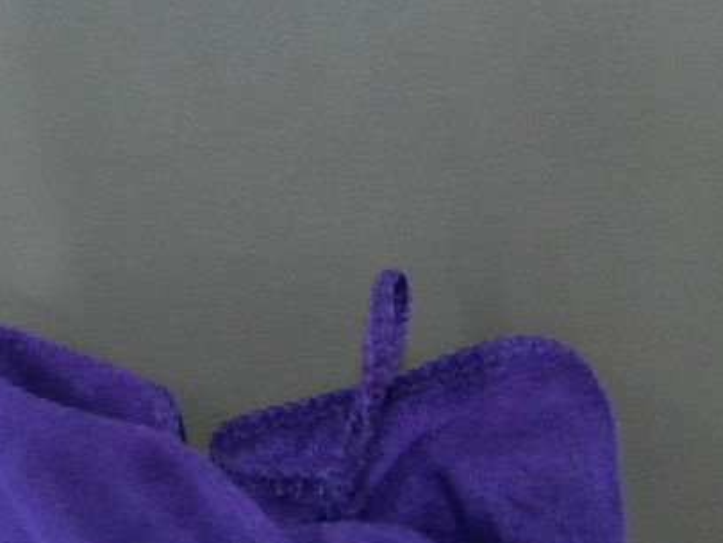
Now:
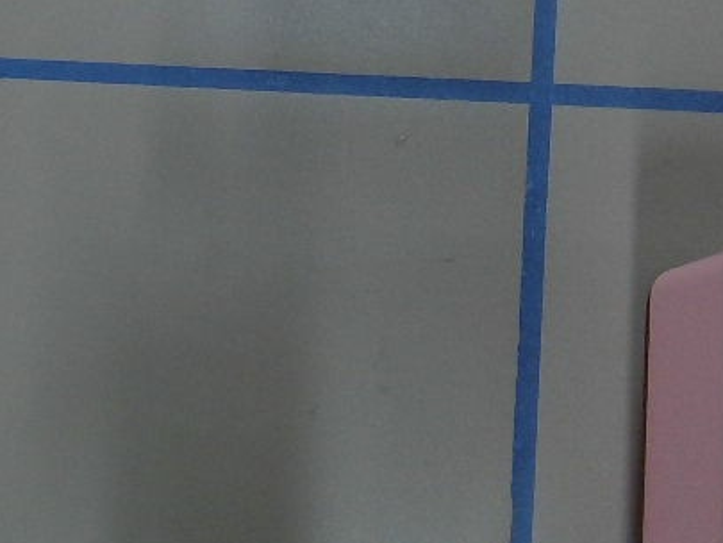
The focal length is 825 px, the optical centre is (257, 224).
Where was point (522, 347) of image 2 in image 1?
out of view
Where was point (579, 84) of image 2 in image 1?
out of view
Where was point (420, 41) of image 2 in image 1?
out of view
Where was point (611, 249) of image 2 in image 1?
out of view
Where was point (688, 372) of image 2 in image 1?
out of view
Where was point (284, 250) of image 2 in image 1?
out of view
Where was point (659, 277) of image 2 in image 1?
out of view
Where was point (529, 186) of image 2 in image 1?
out of view
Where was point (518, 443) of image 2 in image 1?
out of view
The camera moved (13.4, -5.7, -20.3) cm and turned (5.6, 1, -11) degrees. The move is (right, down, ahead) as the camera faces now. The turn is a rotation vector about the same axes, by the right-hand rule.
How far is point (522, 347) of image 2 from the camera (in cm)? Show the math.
Same point in image 1: out of view, so can't triangulate
Depth by eye ≈ 37.0 cm
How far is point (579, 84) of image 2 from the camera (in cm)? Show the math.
Same point in image 1: out of view, so can't triangulate
Depth by eye ≈ 37.8 cm
